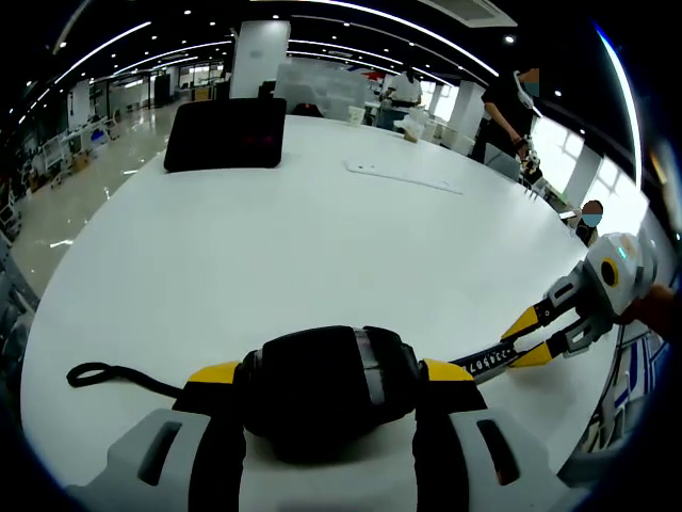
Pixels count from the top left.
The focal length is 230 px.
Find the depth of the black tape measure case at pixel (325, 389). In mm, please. About 67 millimeters
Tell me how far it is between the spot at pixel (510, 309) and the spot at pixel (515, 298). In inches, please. About 1.4 inches
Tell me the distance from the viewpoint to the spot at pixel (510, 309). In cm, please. About 23.7 centimeters
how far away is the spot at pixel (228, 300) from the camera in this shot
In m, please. About 0.179 meters
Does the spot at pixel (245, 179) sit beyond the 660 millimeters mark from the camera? Nope
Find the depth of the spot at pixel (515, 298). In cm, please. About 25.7 centimeters
